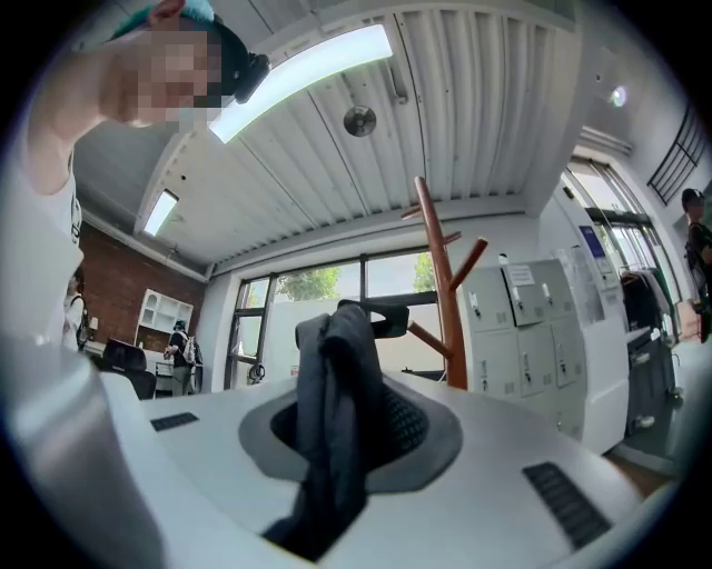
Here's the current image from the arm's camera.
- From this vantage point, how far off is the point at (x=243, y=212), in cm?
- 191.1 cm
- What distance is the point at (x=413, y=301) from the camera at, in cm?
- 184.5 cm
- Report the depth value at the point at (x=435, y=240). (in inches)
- 12.1 in
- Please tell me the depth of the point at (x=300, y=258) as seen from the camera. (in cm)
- 240.1 cm
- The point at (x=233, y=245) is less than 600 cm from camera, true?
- yep
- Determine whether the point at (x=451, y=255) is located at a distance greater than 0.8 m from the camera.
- yep
